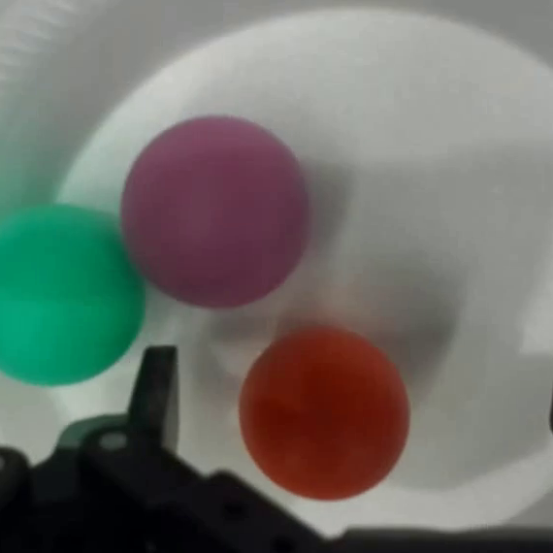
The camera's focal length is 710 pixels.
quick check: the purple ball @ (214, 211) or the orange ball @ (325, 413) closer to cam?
The purple ball.

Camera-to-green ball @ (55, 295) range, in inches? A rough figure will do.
6 inches.

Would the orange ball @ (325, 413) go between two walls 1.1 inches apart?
No.

